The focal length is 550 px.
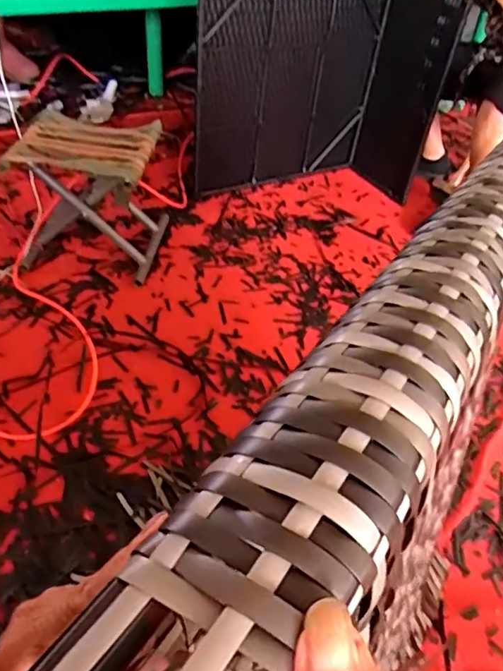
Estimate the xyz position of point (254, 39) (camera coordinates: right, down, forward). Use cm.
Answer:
(0.8, -76.9, 146.5)

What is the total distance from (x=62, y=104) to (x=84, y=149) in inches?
40.44

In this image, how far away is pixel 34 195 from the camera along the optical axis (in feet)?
5.105

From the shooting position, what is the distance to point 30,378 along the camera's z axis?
1108 millimetres

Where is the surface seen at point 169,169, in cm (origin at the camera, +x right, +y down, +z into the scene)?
(-25.4, -51.4, 173.8)

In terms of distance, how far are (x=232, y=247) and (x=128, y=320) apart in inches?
16.53

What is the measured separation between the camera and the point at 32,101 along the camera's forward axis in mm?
2056

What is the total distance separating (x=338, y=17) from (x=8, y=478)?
4.708ft

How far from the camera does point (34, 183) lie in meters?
1.559

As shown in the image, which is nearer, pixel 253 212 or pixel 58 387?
pixel 58 387

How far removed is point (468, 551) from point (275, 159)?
4.172ft

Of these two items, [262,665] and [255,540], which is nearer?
[262,665]

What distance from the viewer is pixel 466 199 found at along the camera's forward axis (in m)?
0.347

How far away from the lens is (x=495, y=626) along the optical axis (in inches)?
32.70

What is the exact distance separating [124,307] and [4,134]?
997 millimetres

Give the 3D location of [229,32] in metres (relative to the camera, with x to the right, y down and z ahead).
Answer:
(-0.055, -0.758, 1.408)

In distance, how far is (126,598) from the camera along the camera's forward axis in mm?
162

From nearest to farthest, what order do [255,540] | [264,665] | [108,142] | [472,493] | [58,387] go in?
[264,665] → [255,540] → [472,493] → [58,387] → [108,142]

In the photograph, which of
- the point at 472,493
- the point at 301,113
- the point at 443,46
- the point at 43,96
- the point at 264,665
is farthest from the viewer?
the point at 43,96

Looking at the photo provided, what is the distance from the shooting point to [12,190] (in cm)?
157.6

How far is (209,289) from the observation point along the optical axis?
1.387 meters

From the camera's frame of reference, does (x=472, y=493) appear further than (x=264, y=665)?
Yes

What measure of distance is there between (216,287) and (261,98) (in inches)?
23.83
